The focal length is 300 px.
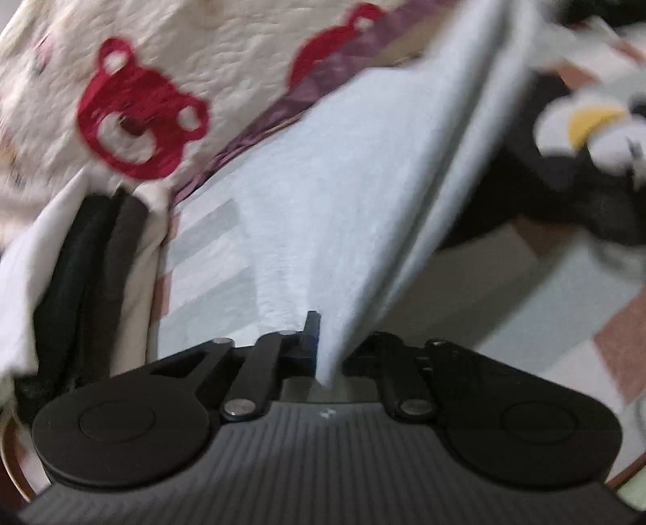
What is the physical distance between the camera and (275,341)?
9.4 centimetres

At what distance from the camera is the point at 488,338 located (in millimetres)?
176

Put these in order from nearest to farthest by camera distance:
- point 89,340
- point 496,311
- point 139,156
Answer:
point 496,311 < point 89,340 < point 139,156

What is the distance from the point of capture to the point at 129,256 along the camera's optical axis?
0.325 metres

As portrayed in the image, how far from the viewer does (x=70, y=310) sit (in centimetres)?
21.2

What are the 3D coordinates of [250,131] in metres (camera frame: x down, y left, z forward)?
(-0.190, 0.119, 0.439)

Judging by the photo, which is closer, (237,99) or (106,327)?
(106,327)

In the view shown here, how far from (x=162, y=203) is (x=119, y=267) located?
18.2cm

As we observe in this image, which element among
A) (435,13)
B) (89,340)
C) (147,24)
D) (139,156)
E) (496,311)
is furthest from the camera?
(139,156)

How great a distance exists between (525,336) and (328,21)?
0.436 metres

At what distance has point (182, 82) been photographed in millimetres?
355

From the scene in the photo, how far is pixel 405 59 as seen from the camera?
1.286 ft

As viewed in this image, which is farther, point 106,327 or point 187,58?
point 187,58

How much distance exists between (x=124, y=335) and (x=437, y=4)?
613 mm

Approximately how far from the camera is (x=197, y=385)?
6.3 centimetres

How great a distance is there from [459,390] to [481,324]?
0.465 ft

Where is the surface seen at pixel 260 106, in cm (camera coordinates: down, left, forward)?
(-22.1, 9.9, 41.2)

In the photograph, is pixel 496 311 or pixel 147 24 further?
pixel 147 24

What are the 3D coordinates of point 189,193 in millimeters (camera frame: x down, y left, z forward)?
(-103, 235, 479)

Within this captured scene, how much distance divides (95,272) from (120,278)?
0.036 m

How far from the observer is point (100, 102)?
0.329 meters

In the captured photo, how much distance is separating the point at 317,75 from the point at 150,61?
0.825 ft

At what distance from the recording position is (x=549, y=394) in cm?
5.4
